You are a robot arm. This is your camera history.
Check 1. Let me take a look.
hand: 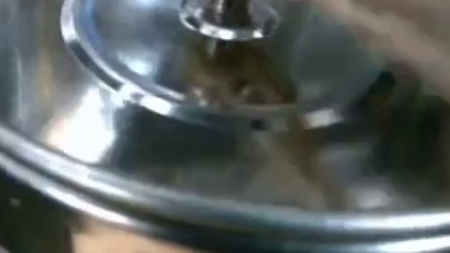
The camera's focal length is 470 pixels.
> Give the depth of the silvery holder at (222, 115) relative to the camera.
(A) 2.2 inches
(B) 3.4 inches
B
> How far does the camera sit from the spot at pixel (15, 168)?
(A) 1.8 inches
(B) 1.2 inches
A
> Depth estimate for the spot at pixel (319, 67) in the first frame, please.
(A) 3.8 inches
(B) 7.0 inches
A
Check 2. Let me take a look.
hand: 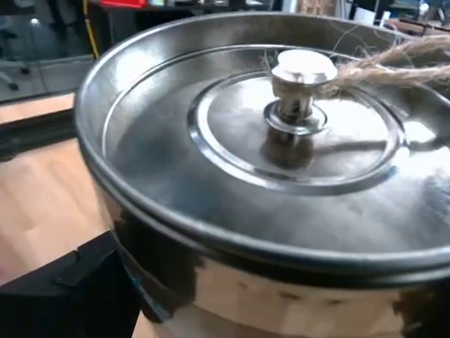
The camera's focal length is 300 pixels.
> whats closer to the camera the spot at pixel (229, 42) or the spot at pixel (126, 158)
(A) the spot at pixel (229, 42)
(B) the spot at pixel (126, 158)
B
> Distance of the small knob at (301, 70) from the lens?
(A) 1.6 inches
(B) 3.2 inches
B
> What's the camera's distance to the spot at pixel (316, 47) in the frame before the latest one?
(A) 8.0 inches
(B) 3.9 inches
B
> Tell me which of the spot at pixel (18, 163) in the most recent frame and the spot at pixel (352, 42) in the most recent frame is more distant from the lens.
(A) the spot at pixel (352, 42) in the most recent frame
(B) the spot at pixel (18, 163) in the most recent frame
B
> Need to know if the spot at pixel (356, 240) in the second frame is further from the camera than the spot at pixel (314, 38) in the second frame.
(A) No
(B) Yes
A
